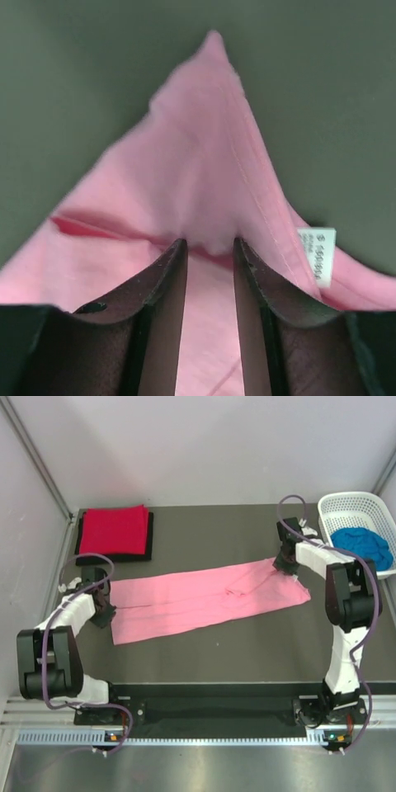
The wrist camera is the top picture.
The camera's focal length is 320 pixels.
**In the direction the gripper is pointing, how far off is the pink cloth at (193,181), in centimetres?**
Estimated 1.6 cm.

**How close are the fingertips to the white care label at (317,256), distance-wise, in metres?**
roughly 0.049 m

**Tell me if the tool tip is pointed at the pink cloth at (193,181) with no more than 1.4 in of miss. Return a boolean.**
True

